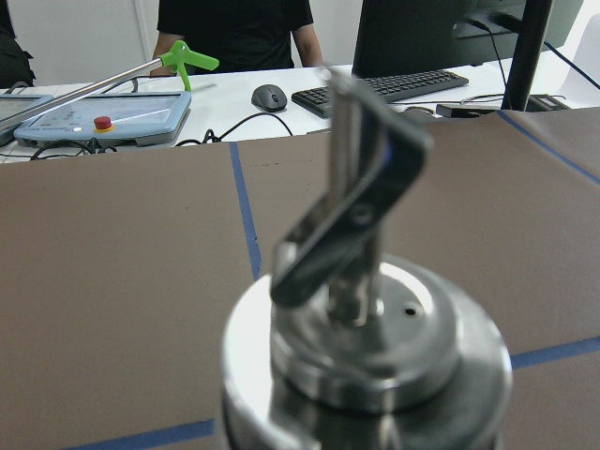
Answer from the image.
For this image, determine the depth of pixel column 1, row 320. That's 322 mm.
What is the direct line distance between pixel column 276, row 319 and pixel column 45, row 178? About 454 mm, straight-line.
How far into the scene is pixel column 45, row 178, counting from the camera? 501 mm, roughly.
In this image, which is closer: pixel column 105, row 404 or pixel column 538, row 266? Pretty sure it's pixel column 105, row 404.
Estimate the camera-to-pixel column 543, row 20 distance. It's roughly 669 mm from the lens.
